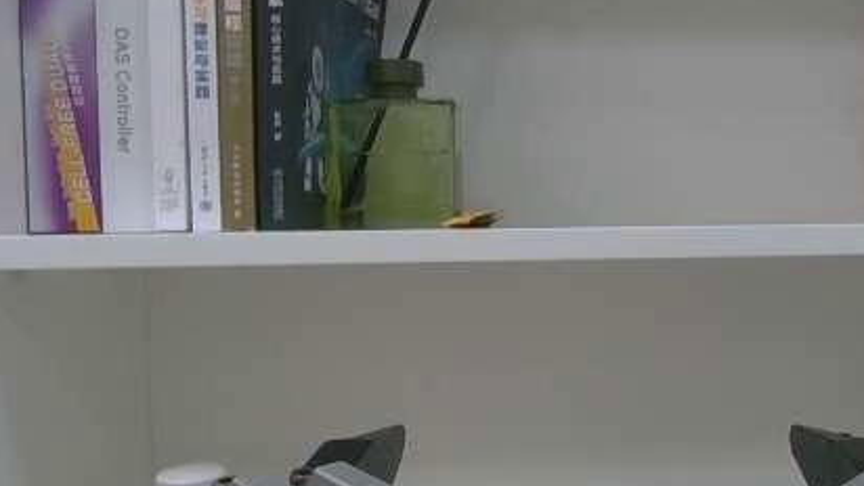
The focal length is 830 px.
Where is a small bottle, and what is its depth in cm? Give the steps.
Pixel: (393, 137)
Opposite edges: (332, 143), (454, 143)
Size in the image = 454 - 332 = 122 px
Real size ~ 8.3 cm
Distance from the camera = focal length * real size / size in the image = 830 * 8.3 / 122 = 56.5 cm
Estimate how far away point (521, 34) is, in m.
0.695
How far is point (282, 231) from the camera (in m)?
0.450
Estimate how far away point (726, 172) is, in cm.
71.7
